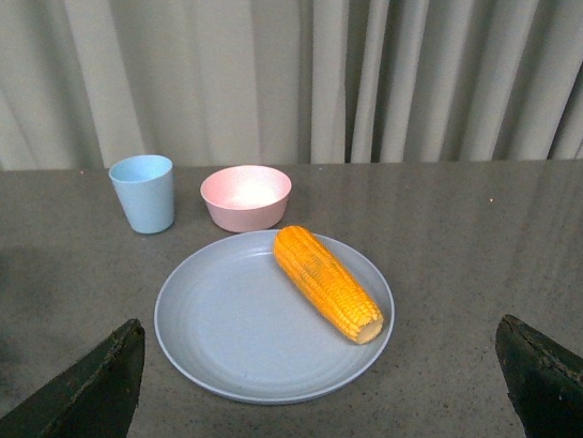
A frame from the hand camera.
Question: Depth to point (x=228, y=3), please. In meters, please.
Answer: About 0.596 meters.

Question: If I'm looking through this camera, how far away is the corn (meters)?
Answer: About 0.405 meters.

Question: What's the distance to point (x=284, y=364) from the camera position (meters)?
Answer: About 0.374 meters.

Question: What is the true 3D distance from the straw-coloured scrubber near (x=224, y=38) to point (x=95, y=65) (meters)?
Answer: I don't see any straw-coloured scrubber in this image.

